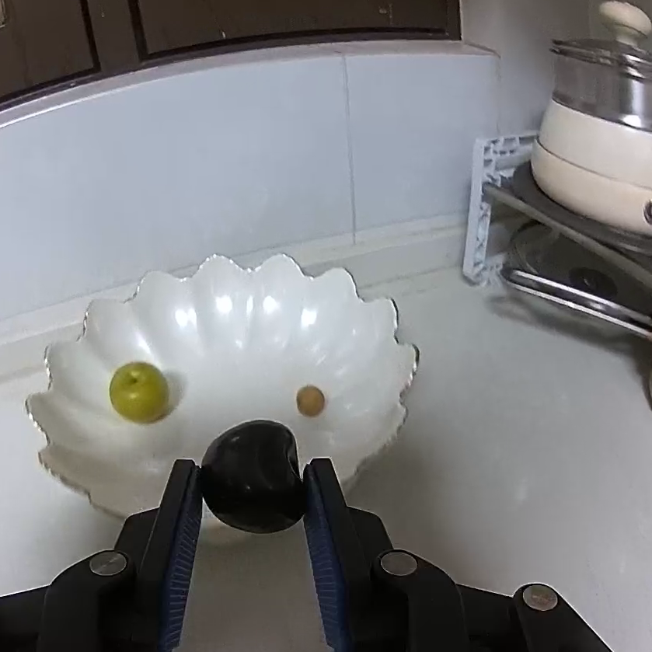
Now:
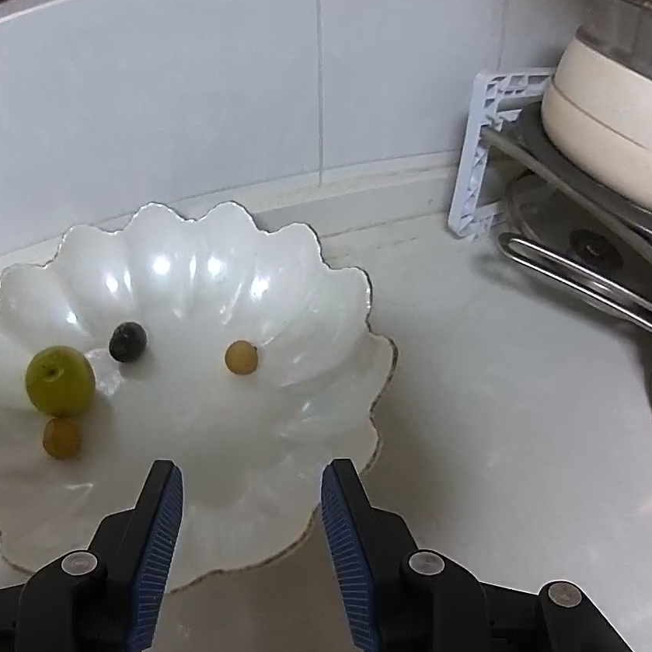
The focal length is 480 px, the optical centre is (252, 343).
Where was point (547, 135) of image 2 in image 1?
[536, 184]
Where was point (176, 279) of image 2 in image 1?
[237, 316]
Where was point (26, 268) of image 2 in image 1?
[108, 303]
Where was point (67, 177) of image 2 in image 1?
[147, 229]
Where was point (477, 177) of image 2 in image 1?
[484, 228]
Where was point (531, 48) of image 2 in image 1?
[523, 114]
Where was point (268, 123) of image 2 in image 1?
[310, 189]
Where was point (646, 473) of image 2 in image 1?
[649, 459]
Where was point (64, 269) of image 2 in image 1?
[141, 307]
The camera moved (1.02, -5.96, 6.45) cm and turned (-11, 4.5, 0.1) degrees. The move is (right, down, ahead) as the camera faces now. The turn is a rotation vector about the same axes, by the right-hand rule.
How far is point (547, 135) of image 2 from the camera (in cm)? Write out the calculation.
Same point in image 1: (536, 184)
Lens distortion: too large to triangulate
Estimated depth ≈ 29.1 cm
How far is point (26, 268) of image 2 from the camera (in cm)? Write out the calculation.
Same point in image 1: (108, 303)
Lens distortion: too large to triangulate
Estimated depth ≈ 33.3 cm
